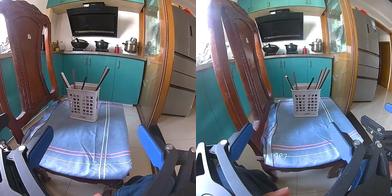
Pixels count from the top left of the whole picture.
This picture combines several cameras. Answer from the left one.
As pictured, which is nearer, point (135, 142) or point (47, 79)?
point (135, 142)

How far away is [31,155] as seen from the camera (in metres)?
0.057

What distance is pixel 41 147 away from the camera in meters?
0.074

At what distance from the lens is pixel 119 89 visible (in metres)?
1.515

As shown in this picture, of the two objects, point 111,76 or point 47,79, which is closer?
point 47,79

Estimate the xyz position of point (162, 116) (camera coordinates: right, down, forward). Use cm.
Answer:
(99.9, 29.1, 133.2)

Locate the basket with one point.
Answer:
(83,103)

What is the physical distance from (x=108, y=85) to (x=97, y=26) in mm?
1125

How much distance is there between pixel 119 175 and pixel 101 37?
6.619ft

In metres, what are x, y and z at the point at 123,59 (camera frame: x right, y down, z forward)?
(0.365, -0.541, 1.332)

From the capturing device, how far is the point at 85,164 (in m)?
0.255

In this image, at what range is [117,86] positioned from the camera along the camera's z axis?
4.923 feet

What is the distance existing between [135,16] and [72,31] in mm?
1302

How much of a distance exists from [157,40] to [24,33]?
3.972 ft

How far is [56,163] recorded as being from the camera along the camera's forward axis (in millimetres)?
247

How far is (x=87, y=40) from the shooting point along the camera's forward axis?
1746 mm

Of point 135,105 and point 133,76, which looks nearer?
point 133,76

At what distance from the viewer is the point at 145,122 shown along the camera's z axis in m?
1.078
